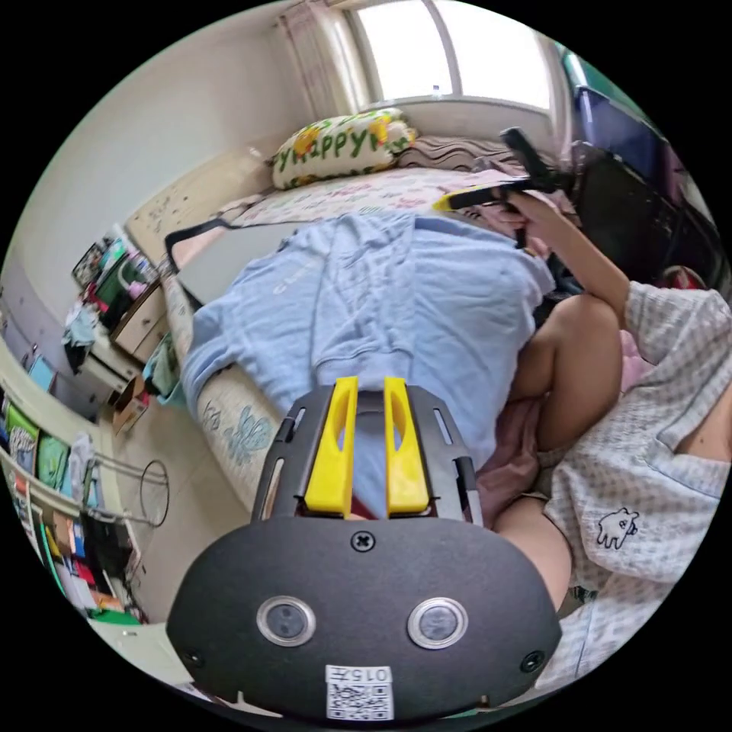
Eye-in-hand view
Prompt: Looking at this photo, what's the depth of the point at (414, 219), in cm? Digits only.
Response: 43

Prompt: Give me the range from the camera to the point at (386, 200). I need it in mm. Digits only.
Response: 591

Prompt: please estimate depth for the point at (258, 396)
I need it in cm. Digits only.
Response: 28

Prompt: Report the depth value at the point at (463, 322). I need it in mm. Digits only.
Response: 262

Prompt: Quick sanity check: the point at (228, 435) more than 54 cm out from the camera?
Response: No

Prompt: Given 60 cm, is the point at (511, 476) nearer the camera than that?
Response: Yes

